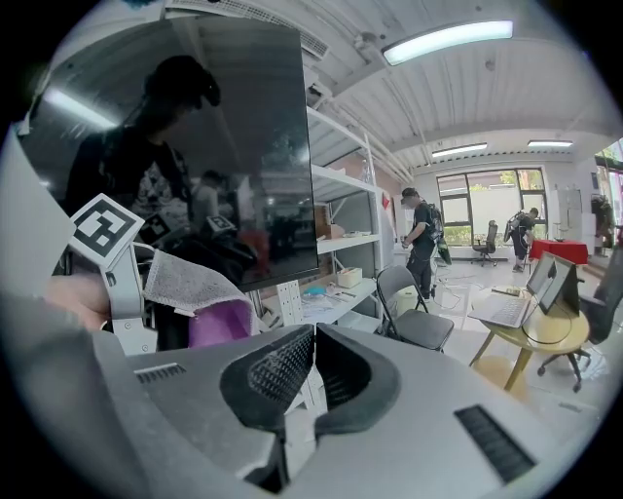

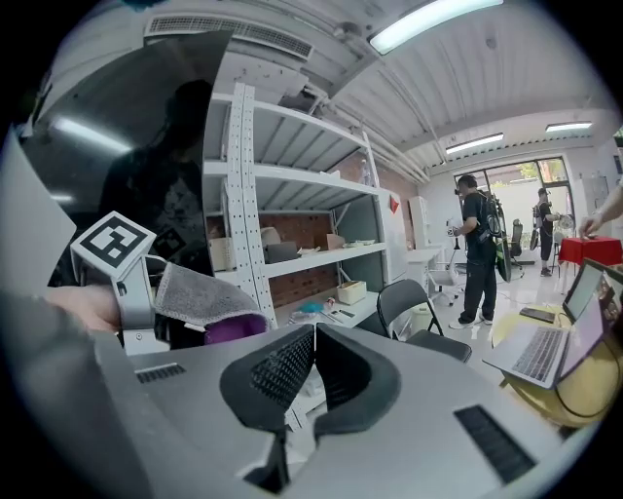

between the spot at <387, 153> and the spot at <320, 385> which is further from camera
spot at <387, 153>
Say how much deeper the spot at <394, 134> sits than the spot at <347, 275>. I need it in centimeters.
55.5
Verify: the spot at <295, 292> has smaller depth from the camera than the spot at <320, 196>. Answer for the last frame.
No
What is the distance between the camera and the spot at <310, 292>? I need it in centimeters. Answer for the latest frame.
149.2
